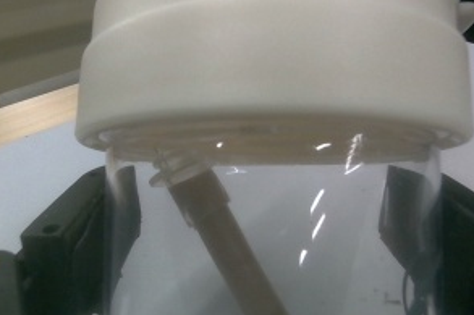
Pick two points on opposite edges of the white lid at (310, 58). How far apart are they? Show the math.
True size ≈ 7.6 cm
Edge pixels: (83, 58), (466, 58)
Size in the image = 466 - 83 = 383 px
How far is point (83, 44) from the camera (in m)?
1.325
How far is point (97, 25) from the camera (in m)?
0.075
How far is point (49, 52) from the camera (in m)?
1.256
